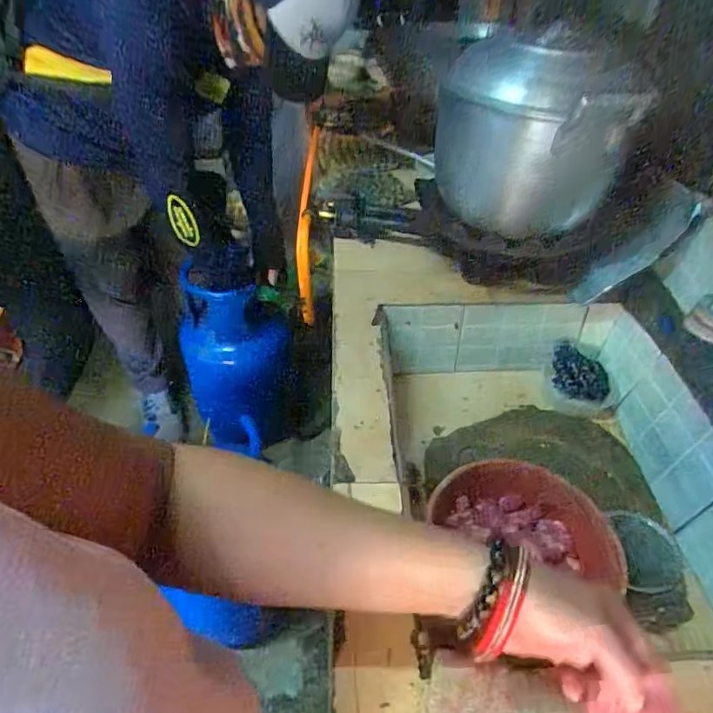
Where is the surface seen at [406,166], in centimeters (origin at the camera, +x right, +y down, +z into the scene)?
(10.9, -41.4, 109.2)

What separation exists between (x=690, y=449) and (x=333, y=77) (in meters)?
1.34

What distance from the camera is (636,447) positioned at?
2.424ft

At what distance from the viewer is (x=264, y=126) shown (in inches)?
47.75

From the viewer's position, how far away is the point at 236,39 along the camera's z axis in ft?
2.88

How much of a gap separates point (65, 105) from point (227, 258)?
450 mm

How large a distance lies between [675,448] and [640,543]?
13.6 cm

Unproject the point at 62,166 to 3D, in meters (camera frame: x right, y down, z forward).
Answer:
(-0.636, -0.410, 1.082)

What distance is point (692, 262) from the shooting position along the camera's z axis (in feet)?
2.32

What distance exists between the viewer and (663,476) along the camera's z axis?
2.248 feet

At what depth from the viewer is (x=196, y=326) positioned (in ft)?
4.02

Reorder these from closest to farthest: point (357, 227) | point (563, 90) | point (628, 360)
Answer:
1. point (563, 90)
2. point (628, 360)
3. point (357, 227)

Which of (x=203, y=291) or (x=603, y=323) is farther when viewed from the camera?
(x=203, y=291)

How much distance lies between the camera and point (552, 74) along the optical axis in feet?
1.93

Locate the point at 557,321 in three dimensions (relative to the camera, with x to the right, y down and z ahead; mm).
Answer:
(323, -56, 803)

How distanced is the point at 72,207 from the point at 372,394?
90.6 cm

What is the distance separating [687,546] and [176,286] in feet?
3.57

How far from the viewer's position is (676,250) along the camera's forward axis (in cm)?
71.3

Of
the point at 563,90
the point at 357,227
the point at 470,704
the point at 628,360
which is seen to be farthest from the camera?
the point at 357,227

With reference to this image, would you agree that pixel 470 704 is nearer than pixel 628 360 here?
Yes

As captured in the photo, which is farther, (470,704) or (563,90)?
(563,90)

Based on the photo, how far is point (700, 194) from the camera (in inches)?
26.06

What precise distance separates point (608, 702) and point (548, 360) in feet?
1.94
